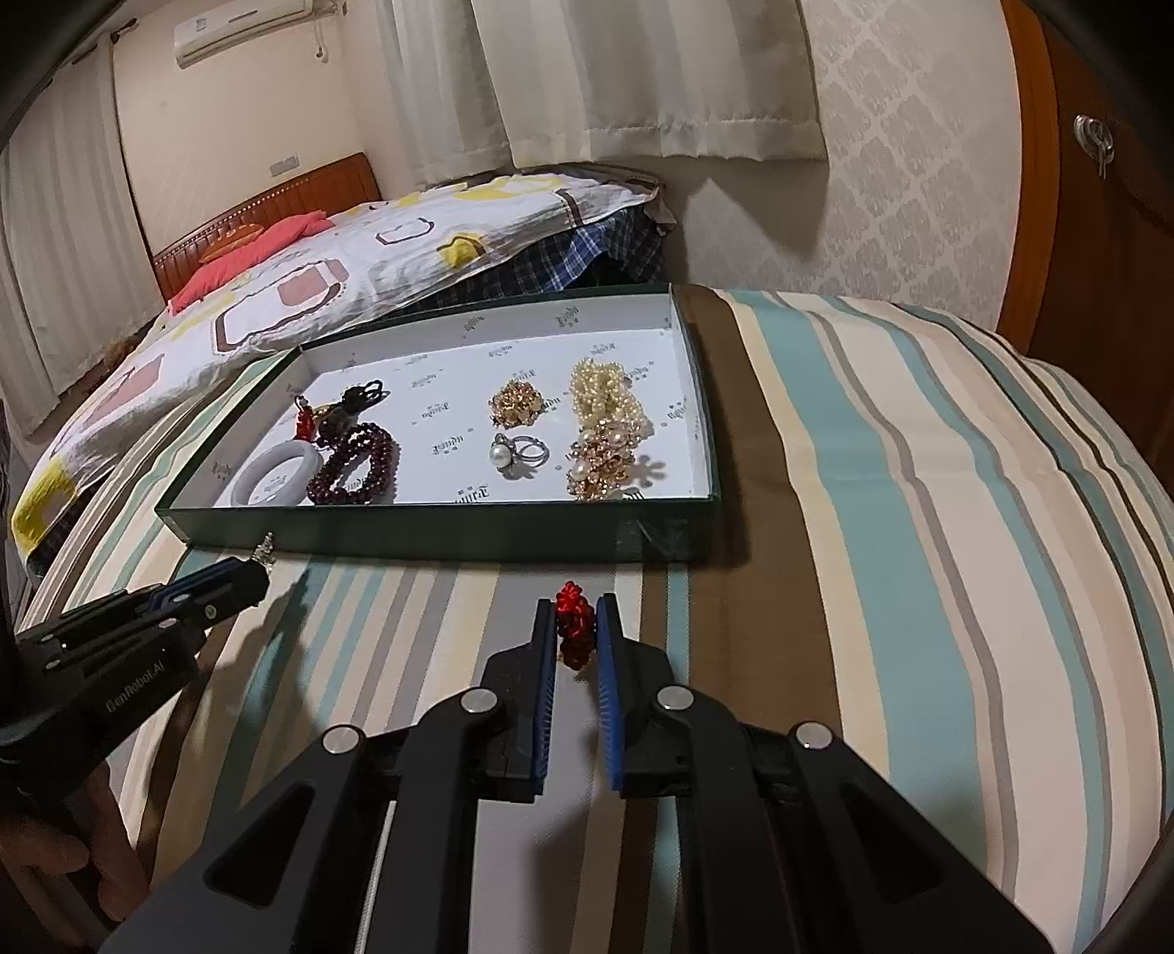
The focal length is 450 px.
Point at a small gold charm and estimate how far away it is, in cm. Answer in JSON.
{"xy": [515, 405], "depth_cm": 24.9}
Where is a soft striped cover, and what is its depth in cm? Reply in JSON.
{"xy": [943, 574], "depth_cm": 13.9}
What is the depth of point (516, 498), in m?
0.21
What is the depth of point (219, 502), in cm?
24.8
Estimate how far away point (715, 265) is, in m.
0.83
